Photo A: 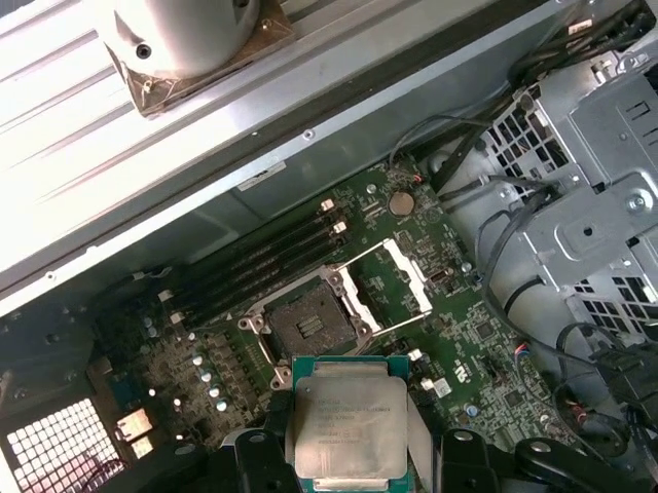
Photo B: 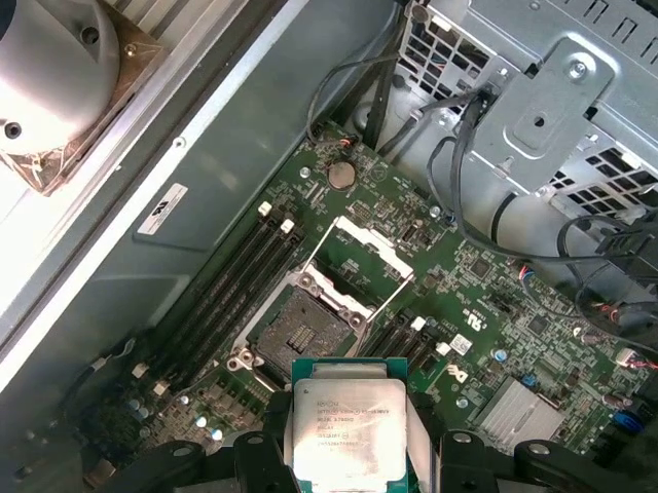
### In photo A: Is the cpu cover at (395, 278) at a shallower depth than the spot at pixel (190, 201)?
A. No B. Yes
A.

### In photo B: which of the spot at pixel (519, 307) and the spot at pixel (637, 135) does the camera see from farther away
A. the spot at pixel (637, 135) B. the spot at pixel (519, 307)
B.

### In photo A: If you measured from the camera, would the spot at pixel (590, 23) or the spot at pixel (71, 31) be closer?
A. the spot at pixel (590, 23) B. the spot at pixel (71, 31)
A.

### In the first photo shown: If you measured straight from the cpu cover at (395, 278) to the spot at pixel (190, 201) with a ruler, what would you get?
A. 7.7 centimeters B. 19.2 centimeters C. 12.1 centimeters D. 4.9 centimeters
B.

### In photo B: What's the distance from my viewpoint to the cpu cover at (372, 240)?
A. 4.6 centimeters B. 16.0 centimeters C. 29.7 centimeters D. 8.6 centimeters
C.

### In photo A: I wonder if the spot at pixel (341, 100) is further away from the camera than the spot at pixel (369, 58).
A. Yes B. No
B.

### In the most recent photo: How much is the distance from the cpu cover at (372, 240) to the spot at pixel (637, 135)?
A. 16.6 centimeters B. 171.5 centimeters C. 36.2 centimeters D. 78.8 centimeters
A.

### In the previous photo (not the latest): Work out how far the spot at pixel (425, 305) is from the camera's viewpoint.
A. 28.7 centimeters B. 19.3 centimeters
A.

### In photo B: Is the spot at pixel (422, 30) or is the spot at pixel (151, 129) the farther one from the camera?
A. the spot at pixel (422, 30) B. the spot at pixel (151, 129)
A.

